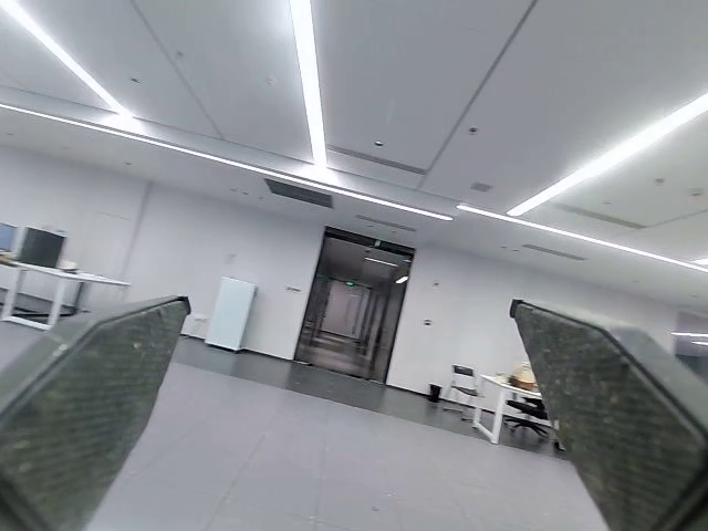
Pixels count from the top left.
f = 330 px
Input: distance from camera to the spot at pixel (551,349)? A rough figure will do.
Output: 8 centimetres
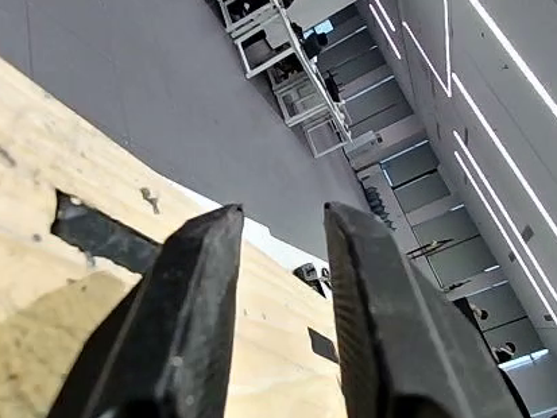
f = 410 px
Input: distance from camera to the spot at pixel (437,326)? A rough figure will do.
Output: 6 centimetres
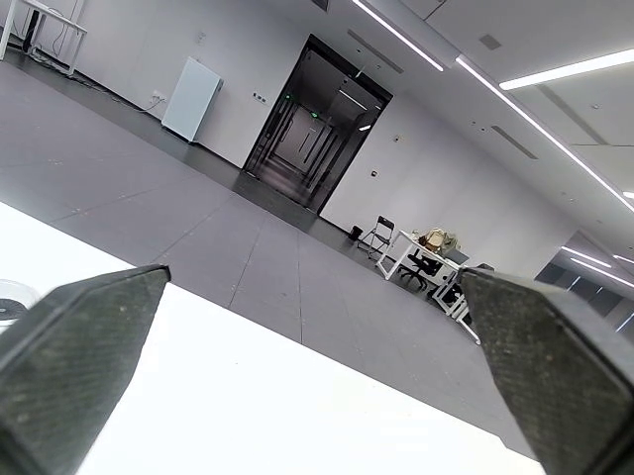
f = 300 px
Input: distance from camera to the spot at pixel (393,393)? A rough figure will do.
Output: 46 centimetres
